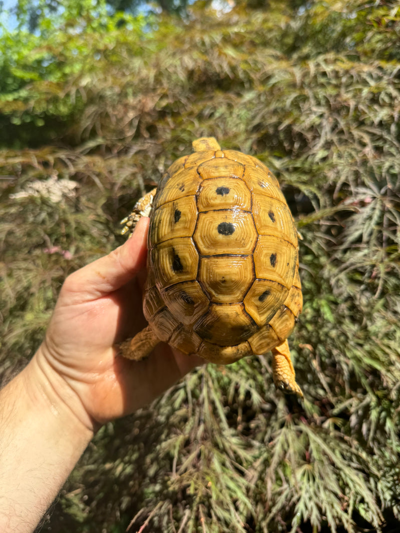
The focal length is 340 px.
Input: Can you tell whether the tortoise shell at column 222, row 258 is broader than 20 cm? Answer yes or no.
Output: No.
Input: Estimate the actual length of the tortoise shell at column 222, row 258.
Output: 15.5 cm.
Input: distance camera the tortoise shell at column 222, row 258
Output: 22.4 cm.
